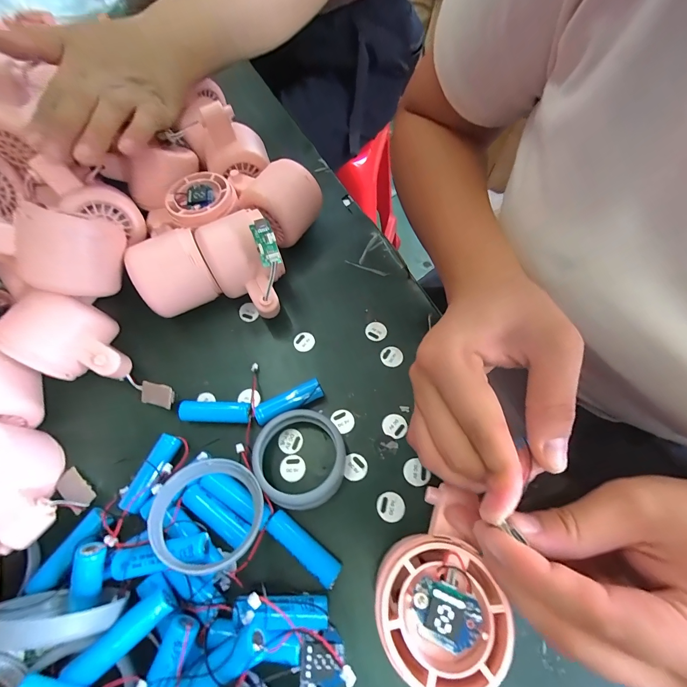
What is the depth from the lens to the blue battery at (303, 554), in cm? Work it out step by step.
Edge pixels: (269, 515), (336, 580)
Real span parallel to the image plane: about 5.5 cm
Span in the image = sqrt((336 - 269)^2 + (580 - 515)^2) = 93 px
Focal length: about 340 px
Distance = focal length * real span / span in the image = 340 * 5.5 / 93 = 20.1 cm
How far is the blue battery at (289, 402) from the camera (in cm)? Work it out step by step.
Edge pixels: (254, 418), (321, 386)
Real span parallel to the image plane: about 5.2 cm
Span in the image = sqrt((321 - 254)^2 + (418 - 386)^2) = 74 px
Distance = focal length * real span / span in the image = 340 * 5.2 / 74 = 23.9 cm
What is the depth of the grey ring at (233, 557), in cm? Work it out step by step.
Edge pixels: (207, 458), (206, 575)
Real span parallel to the image plane: about 6.6 cm
Span in the image = sqrt((207 - 206)^2 + (575 - 458)^2) = 117 px
Distance = focal length * real span / span in the image = 340 * 6.6 / 117 = 19.2 cm
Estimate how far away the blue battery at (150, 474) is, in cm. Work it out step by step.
Edge pixels: (176, 436), (125, 511)
Real span parallel to the image plane: about 6.0 cm
Span in the image = sqrt((176 - 125)^2 + (511 - 436)^2) = 91 px
Distance = focal length * real span / span in the image = 340 * 6.0 / 91 = 22.4 cm
